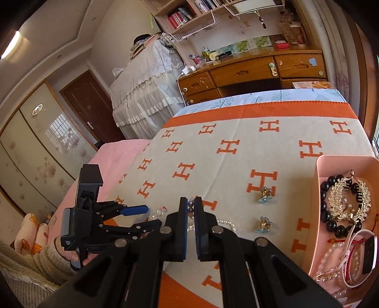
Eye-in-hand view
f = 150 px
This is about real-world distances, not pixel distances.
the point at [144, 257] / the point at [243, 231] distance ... 15 cm
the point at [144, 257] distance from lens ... 6 cm
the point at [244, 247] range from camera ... 7 cm
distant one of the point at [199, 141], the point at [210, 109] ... The point at [210, 109]
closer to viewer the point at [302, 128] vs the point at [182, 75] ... The point at [302, 128]
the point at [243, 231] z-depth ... 17 cm
